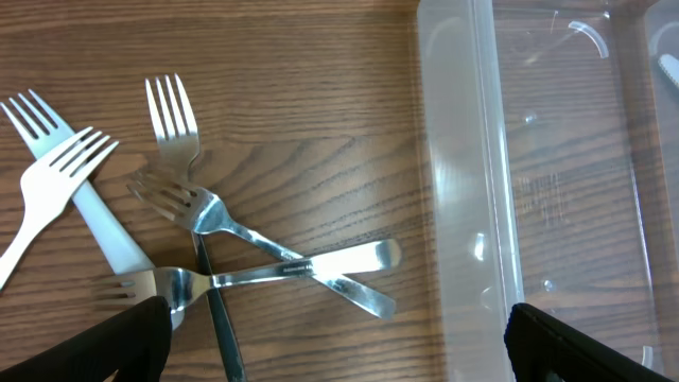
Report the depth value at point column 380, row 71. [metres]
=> Roughly 0.241 metres.
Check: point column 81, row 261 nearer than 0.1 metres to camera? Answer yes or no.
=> No.
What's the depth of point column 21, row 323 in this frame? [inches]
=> Roughly 7.6 inches.
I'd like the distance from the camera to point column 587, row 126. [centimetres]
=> Roughly 25.9 centimetres.
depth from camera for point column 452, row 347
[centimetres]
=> Roughly 22.6 centimetres.
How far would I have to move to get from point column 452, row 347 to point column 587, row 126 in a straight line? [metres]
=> Roughly 0.192 metres.
